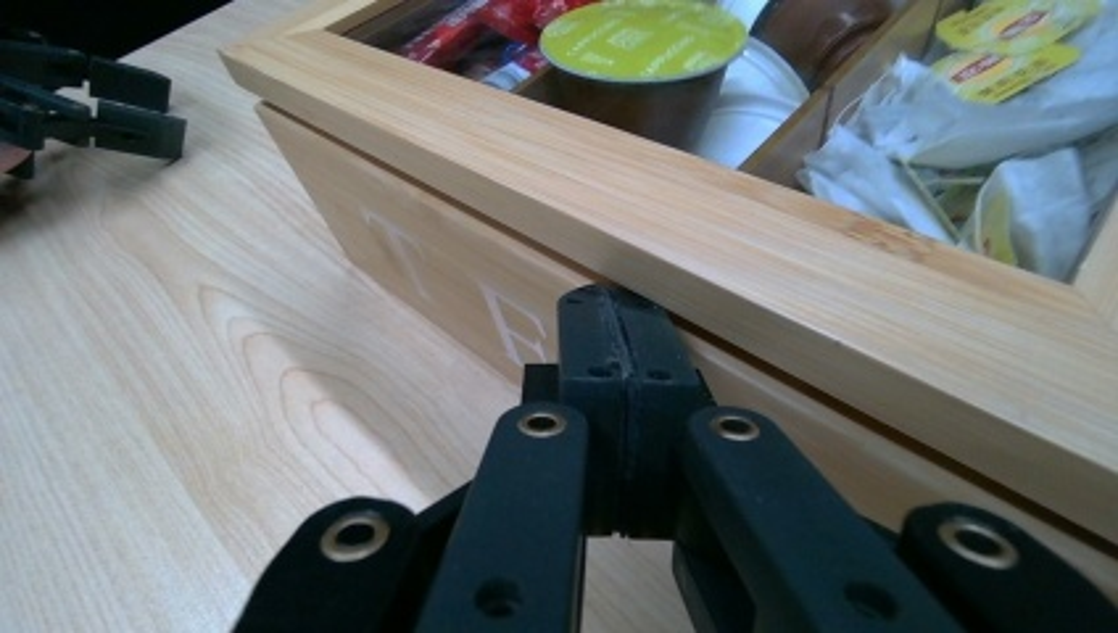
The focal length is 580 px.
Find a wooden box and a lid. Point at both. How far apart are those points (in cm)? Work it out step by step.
Wooden box: pixel (926, 360), depth: about 6.6 cm
Lid: pixel (626, 43), depth: about 14.1 cm
Difference in the image plane: about 7.7 cm
Depth difference = 14.1 - 6.6 = 7.5 cm
Straight-line distance = sqrt(difference in the image plane^2 + depth difference^2) = sqrt(7.7^2 + 7.5^2) = 10.7 cm
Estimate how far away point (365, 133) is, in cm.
14.0
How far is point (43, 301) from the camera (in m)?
0.26
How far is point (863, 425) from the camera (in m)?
0.08
